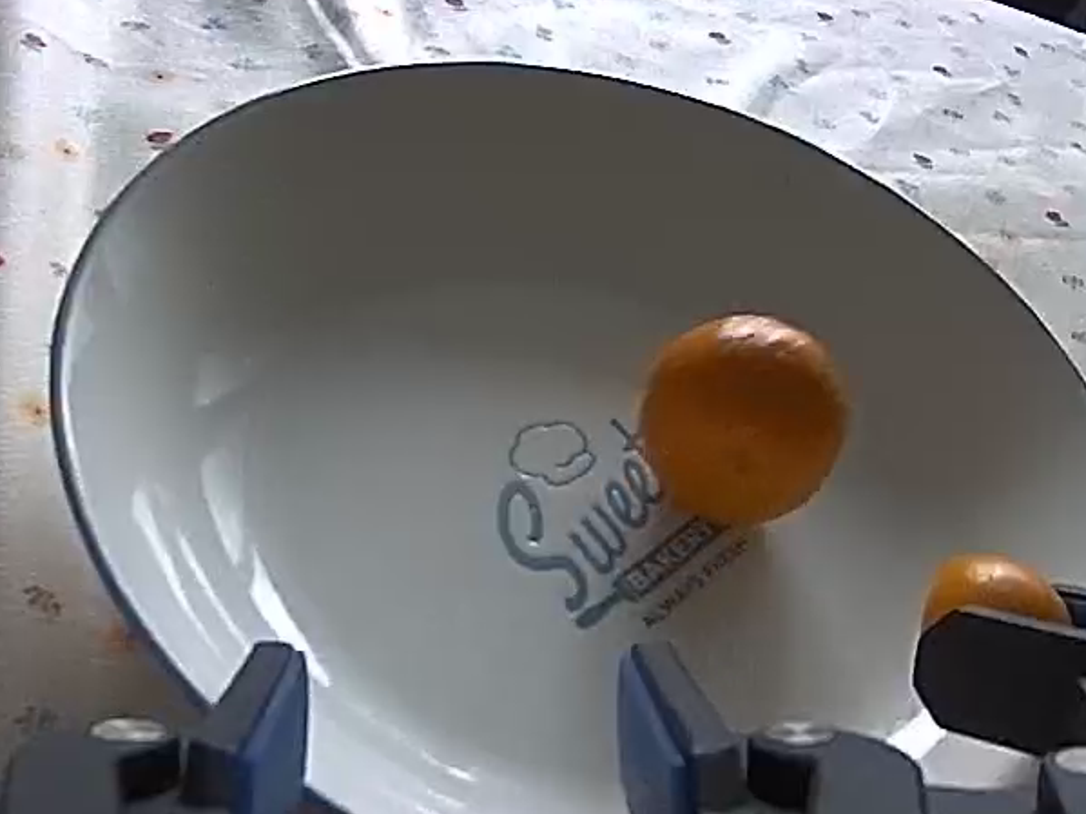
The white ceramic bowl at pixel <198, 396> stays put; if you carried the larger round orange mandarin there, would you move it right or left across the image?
left

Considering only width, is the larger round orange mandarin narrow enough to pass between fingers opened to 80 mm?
yes

